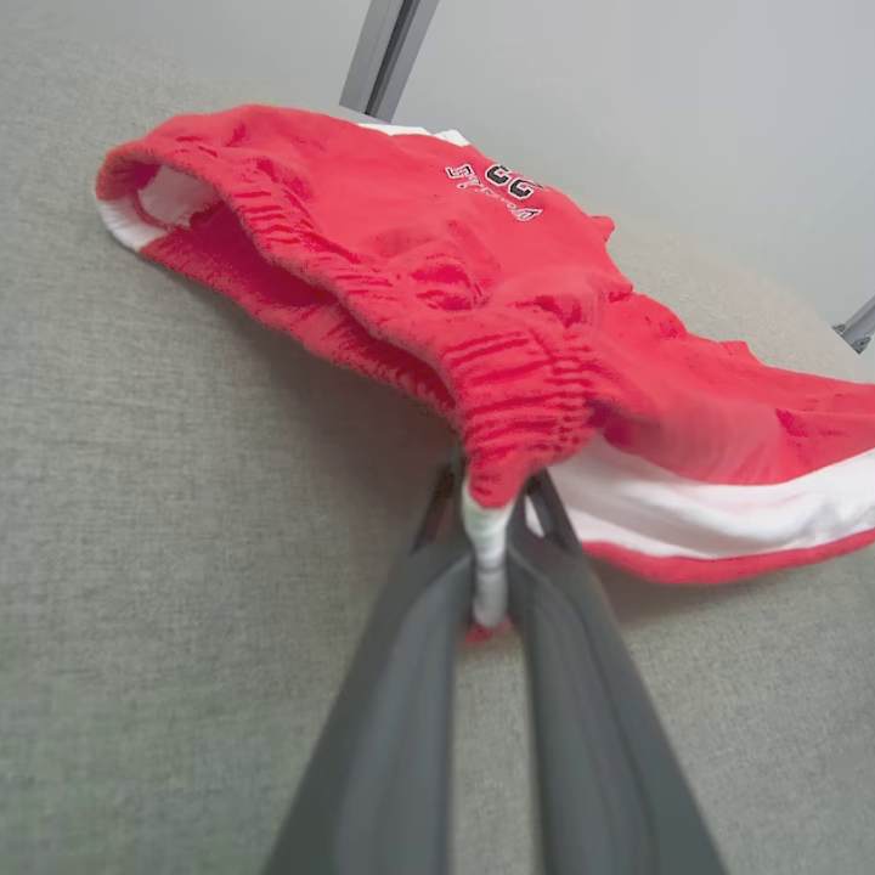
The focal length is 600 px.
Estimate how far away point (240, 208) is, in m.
0.168
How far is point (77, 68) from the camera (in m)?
0.251
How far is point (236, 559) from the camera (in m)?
0.143
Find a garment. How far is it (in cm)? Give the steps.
Position in the image: (782, 472)
Endpoints: (96, 197), (831, 556)
Apparent size = √((831 − 96)² + (556 − 197)²) = 818 px
Physical size ≈ 27.3 cm
Depth = focal length × physical size / apparent size = 600 × 27.3 / 818 = 20.0 cm
